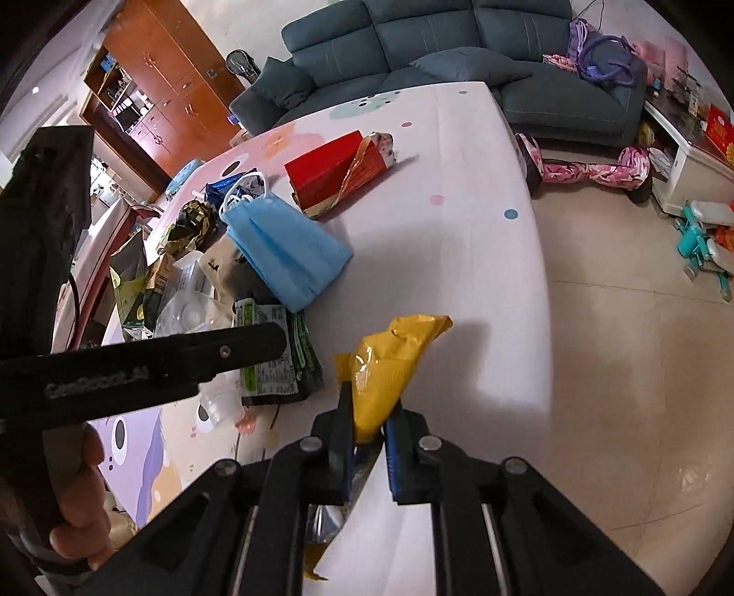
**Question:** The yellow wrapper at (395, 362) and the desk at (441, 257): which is further from the camera?
[A] the desk
[B] the yellow wrapper
**Answer:** [A]

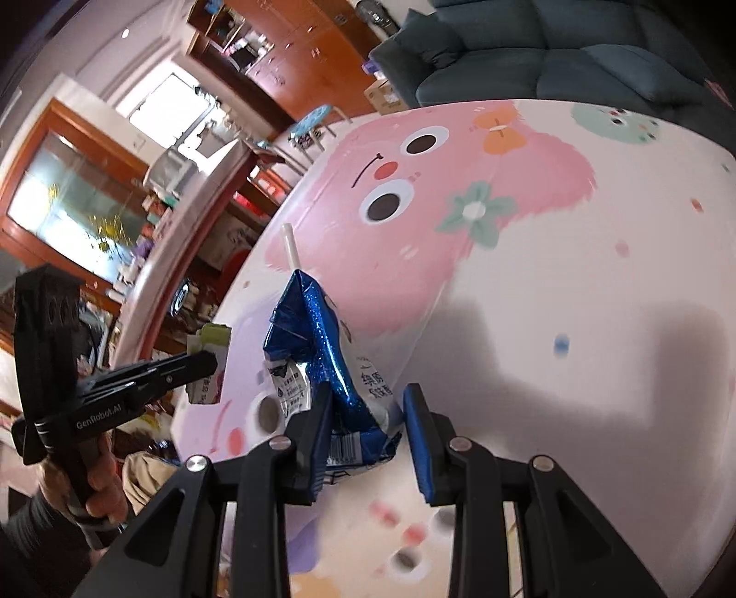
**Question:** The green drink carton at (218, 336) and the blue milk carton at (321, 349): which is further from the camera?
[A] the green drink carton
[B] the blue milk carton
**Answer:** [A]

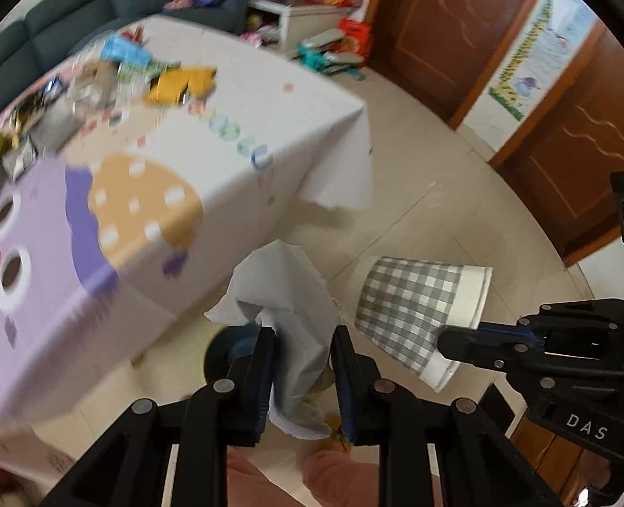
**Question:** The table at (234, 155) and the tissue at (287, 304): which is further from the camera?
[A] the tissue
[B] the table
**Answer:** [B]

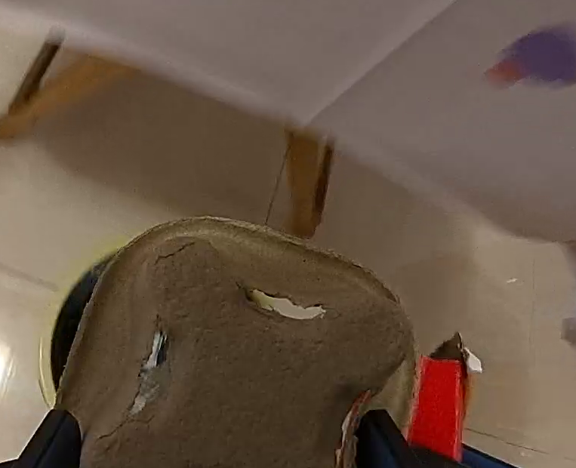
**Question:** The bin at (62, 316) and the torn grey-brown pulp tray at (236, 394): which is further from the camera?
[A] the torn grey-brown pulp tray
[B] the bin
**Answer:** [B]

